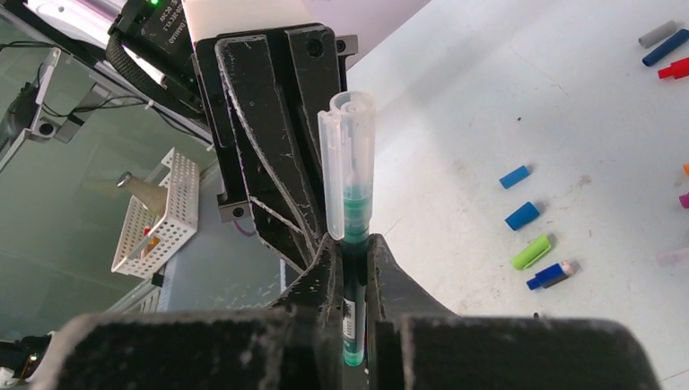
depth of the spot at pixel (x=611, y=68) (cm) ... 39.9
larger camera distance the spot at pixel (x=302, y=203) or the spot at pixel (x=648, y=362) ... spot at pixel (x=302, y=203)
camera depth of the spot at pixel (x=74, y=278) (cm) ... 157.9
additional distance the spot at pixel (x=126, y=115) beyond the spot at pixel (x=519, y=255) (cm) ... 88.3
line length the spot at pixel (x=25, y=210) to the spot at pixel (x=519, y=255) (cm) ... 162.5
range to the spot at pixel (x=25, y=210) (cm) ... 137.0
